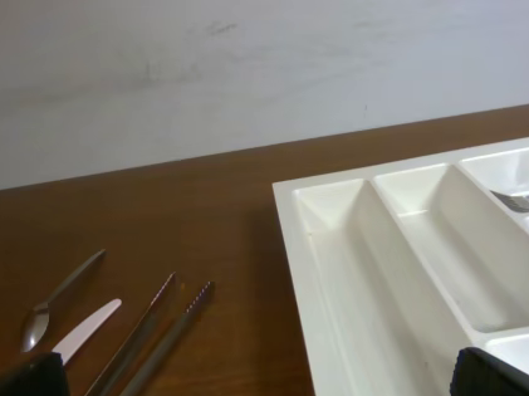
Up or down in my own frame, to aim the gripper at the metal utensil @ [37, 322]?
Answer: Down
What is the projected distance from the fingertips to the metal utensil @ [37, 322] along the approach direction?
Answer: About 8.4in
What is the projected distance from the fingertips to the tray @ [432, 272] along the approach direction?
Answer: About 6.5in
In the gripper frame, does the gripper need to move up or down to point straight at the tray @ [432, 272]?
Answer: Down
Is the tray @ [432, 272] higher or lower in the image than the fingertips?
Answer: Higher
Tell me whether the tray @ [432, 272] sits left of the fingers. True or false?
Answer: False
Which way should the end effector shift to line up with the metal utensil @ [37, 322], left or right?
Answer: Left
